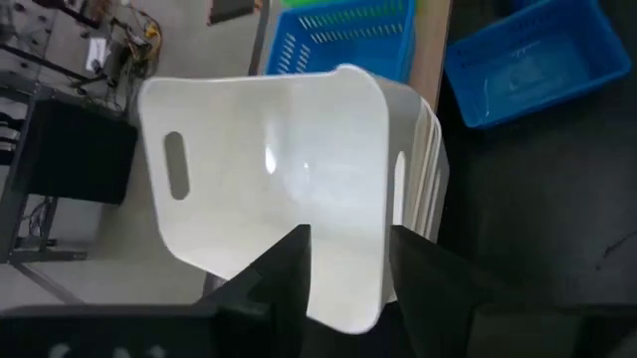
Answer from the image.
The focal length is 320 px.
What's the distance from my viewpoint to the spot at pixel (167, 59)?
Around 2.616m.
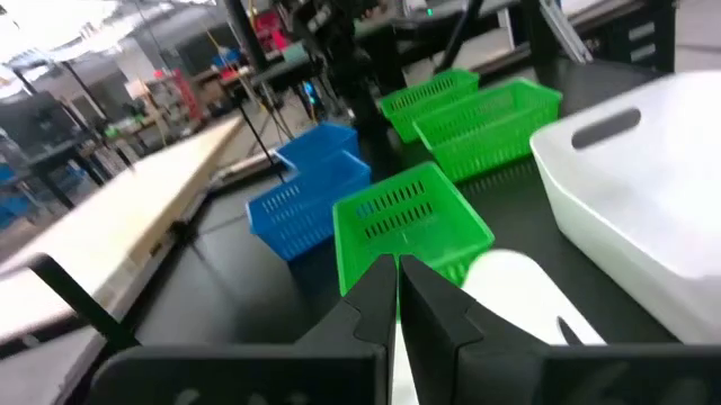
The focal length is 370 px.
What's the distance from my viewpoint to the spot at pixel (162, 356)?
Around 0.035m.
